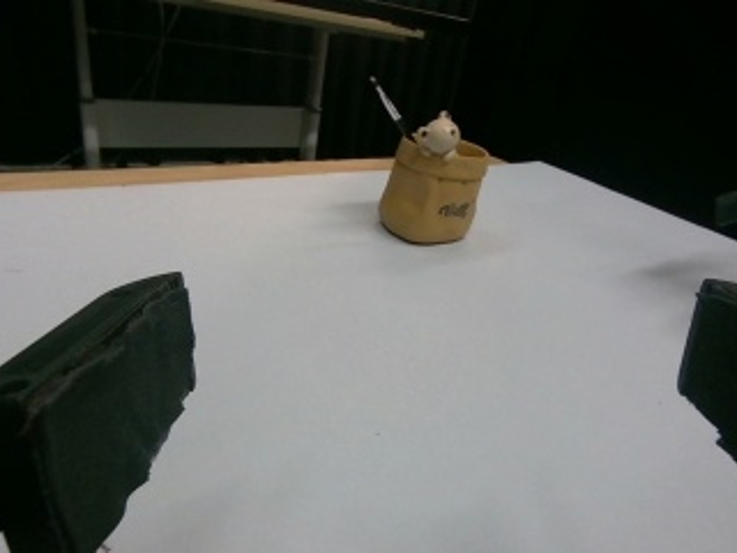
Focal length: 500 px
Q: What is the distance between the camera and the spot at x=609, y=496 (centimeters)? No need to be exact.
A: Roughly 21 cm.
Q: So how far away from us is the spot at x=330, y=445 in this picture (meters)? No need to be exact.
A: Its depth is about 0.21 m.
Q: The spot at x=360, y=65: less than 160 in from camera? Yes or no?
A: yes
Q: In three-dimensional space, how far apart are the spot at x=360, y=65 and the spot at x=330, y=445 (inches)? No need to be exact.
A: Just about 85 in.
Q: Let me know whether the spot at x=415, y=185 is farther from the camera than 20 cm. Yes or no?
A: yes
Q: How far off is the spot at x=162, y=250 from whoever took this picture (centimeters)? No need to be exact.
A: Maybe 33 cm.
